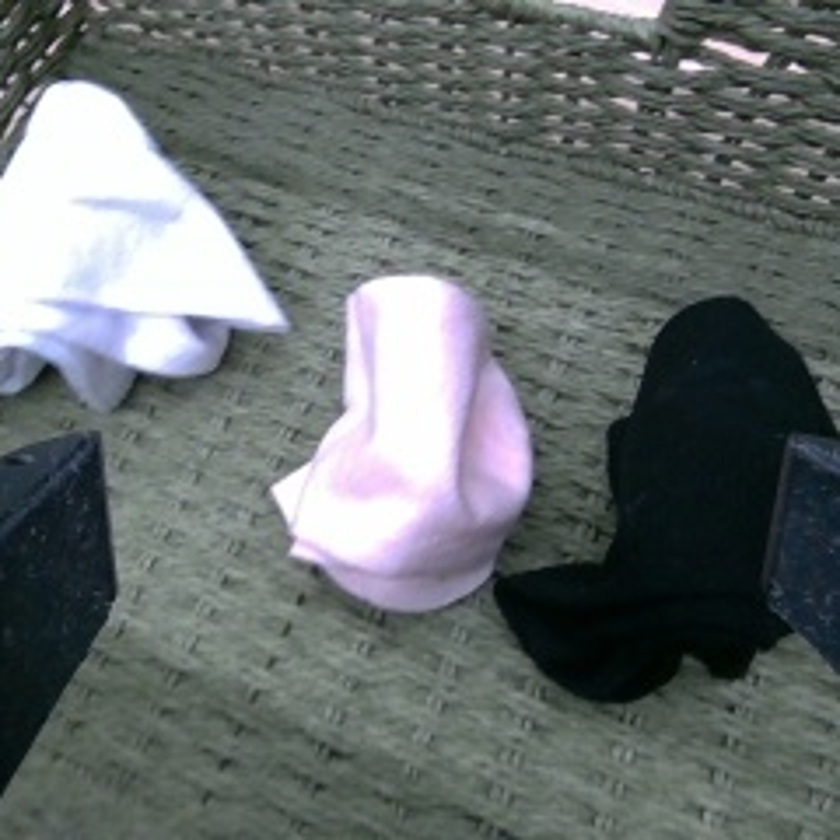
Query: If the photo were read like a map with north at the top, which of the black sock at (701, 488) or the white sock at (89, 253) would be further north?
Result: The white sock
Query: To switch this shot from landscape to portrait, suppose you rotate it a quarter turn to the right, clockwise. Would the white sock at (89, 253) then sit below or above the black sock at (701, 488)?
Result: Above
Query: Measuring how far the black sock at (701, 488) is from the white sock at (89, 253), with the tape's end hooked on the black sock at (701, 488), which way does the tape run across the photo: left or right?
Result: Left
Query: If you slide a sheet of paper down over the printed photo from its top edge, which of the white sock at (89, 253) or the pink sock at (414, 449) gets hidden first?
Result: The white sock
